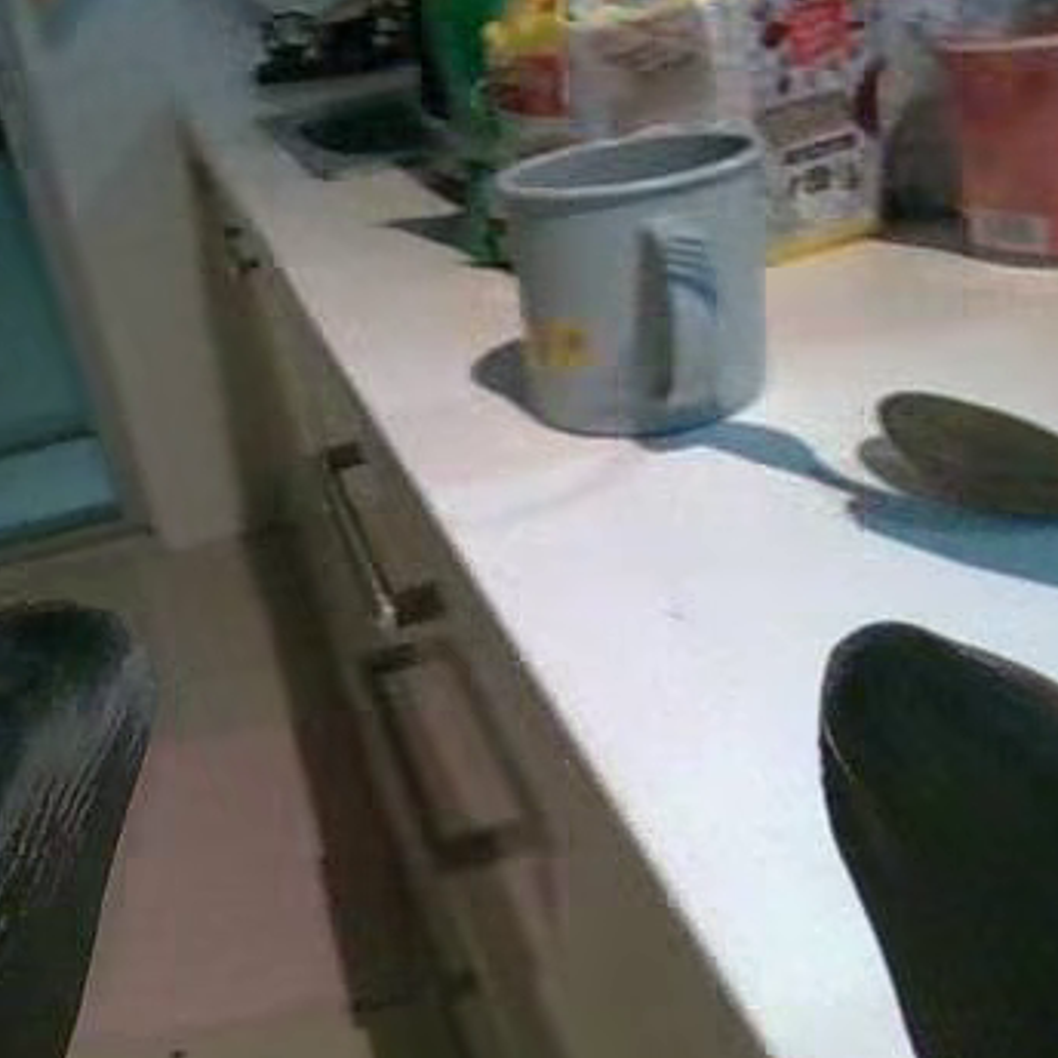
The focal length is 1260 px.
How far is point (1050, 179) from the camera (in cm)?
45.3
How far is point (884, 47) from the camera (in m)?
0.516
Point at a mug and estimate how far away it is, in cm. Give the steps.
Location: (628, 281)
Edges: (517, 298), (766, 255)
Apparent size = √((766 − 517)² + (298 − 255)²) = 253 px
Actual size ≈ 7.7 cm
Distance = focal length × actual size / apparent size = 1260 × 7.7 / 253 = 38.3 cm
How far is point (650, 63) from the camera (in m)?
0.484
